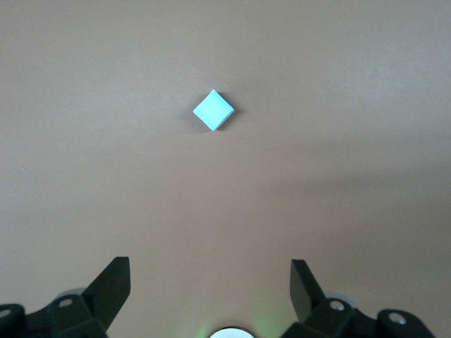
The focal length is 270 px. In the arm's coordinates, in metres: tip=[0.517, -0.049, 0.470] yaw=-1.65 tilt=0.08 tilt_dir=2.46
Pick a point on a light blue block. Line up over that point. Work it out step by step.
Light blue block: at (213, 110)
Where the gripper would land: (232, 167)
Offset right in the picture ≈ -0.034 m
Offset up in the picture ≈ 0.125 m
Picture right, in the arm's axes = (cos(yaw), sin(yaw)) = (cos(-1.65), sin(-1.65)) = (-0.079, -0.997)
Picture up, in the arm's axes = (-sin(yaw), cos(yaw)) = (0.997, -0.079)
Move = offset right * picture right + offset up * picture up = -0.034 * (-0.079, -0.997) + 0.125 * (0.997, -0.079) = (0.127, 0.024) m
Goal = tip + move = (0.517, -0.049) + (0.127, 0.024) = (0.644, -0.025) m
Length of the move = sqrt(0.127^2 + 0.024^2) = 0.129 m
Lined up already (within 0.02 m)? 0.129 >= 0.02, so no
